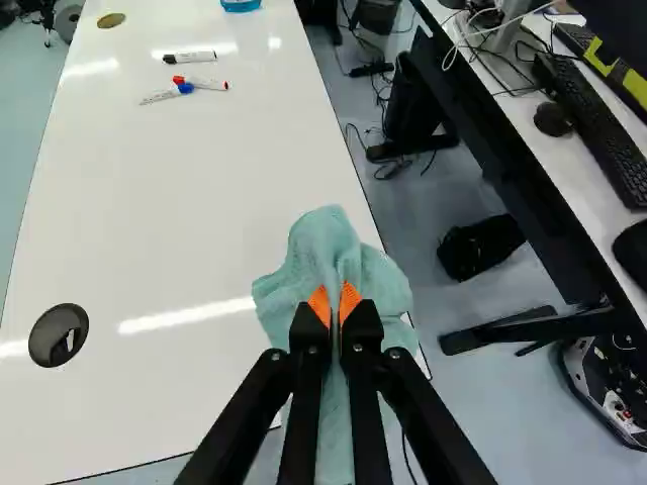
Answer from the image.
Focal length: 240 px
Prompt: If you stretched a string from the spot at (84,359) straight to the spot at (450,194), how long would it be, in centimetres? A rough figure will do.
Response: Around 158 centimetres, point to point.

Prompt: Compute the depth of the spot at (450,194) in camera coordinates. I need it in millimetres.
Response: 1413 millimetres.

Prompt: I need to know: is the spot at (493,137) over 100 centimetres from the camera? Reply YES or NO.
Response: NO

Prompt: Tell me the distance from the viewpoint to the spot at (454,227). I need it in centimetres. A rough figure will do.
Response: Close to 113 centimetres.

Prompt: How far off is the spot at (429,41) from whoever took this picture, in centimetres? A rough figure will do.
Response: Somewhere near 76 centimetres.

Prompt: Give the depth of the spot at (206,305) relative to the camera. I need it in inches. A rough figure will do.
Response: Close to 14 inches.

